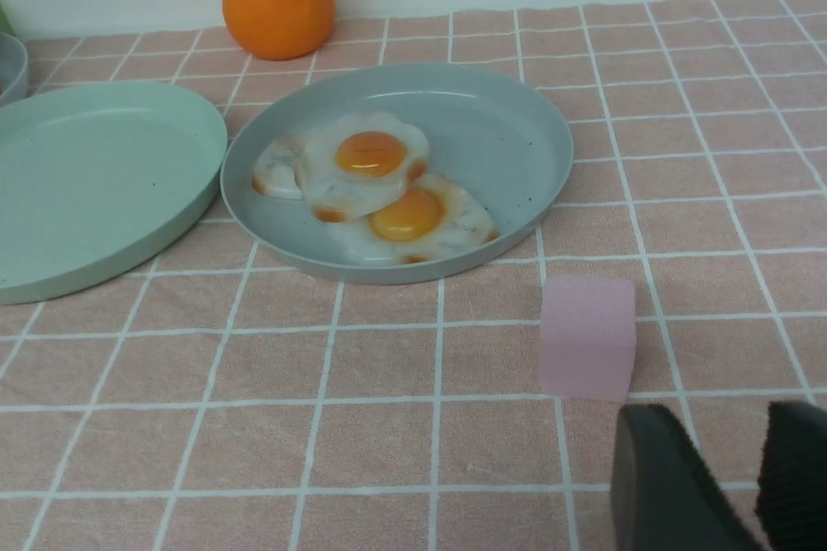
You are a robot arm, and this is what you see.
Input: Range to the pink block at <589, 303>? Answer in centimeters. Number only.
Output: 26.6
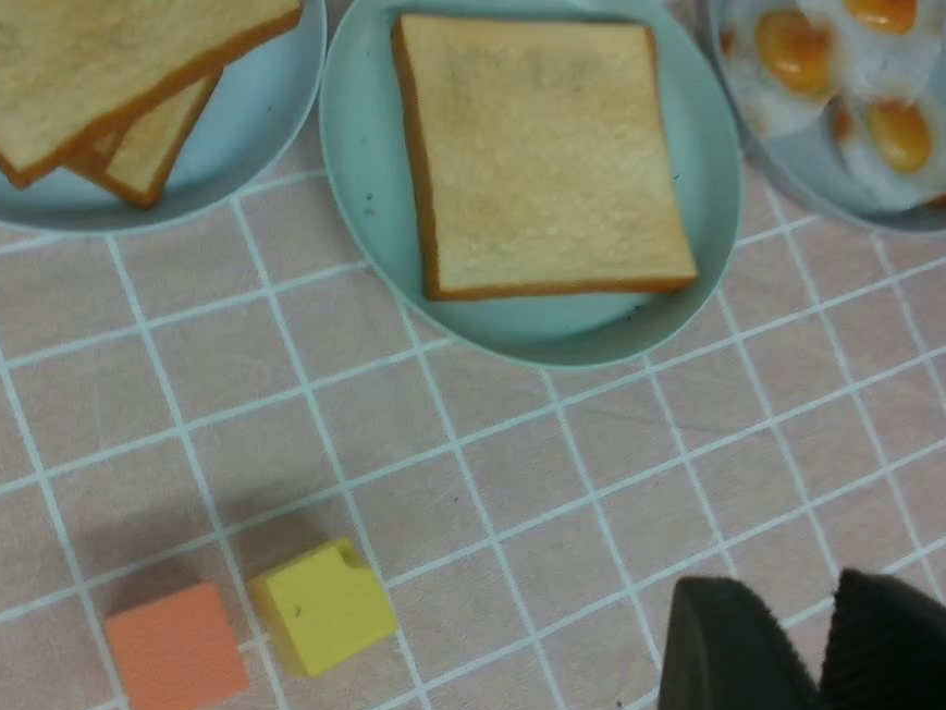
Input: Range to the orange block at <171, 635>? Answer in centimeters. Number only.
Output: 31.5
